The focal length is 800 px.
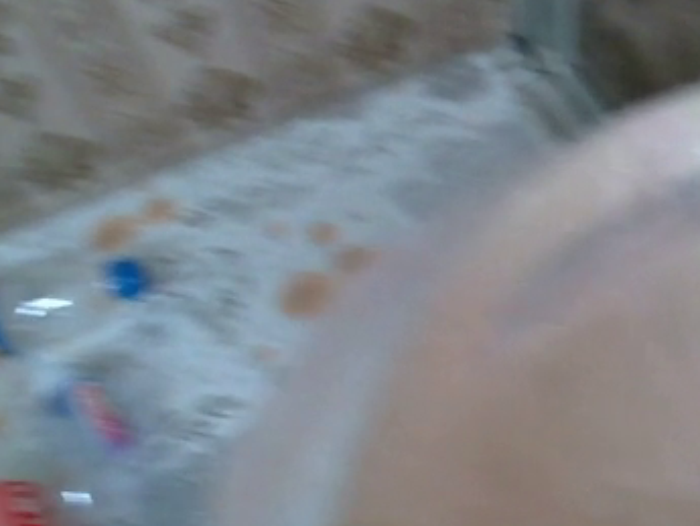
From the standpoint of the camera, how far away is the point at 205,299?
57.7 centimetres

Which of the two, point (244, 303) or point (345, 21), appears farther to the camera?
point (345, 21)

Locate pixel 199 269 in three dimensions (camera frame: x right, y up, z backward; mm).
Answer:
(-110, -4, -596)

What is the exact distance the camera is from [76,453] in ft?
1.725

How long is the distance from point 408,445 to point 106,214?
52.3 centimetres

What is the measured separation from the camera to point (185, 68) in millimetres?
641

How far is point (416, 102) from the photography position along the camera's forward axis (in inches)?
25.61

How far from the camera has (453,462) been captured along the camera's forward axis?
0.199 metres

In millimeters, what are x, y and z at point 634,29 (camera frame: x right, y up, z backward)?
(207, 170, -563)

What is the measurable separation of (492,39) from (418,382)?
22.80 inches

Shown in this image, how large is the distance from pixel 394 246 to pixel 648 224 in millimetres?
358

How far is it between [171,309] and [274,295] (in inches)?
3.03

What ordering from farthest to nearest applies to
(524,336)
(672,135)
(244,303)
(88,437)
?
1. (244,303)
2. (88,437)
3. (524,336)
4. (672,135)

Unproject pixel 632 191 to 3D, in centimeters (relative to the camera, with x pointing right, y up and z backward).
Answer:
(7.4, 1.9, -20.2)

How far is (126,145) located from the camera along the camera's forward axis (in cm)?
67.6

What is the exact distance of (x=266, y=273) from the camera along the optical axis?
1.899 ft

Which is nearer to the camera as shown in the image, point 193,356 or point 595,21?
point 193,356

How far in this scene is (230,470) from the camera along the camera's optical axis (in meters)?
0.494

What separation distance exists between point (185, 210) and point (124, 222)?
51 millimetres

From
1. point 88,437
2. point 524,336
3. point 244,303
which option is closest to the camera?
point 524,336

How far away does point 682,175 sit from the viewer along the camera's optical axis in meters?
0.204

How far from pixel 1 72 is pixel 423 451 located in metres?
0.528

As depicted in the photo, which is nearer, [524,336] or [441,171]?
[524,336]
